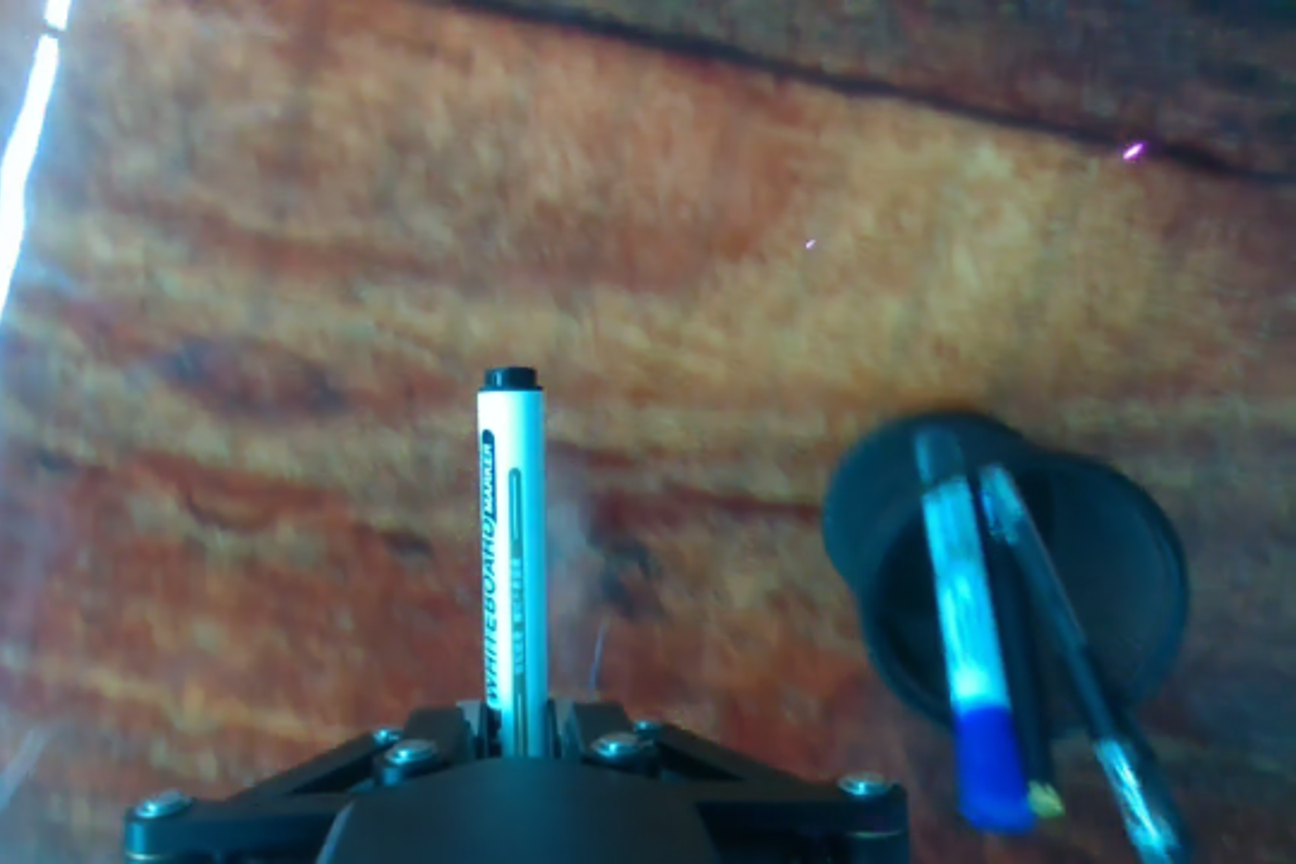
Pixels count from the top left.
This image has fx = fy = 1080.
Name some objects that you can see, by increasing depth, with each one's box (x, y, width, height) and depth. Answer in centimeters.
- blue marker: [914, 430, 120, 403], 30.1 cm
- black pen holder: [823, 413, 365, 324], 33.3 cm

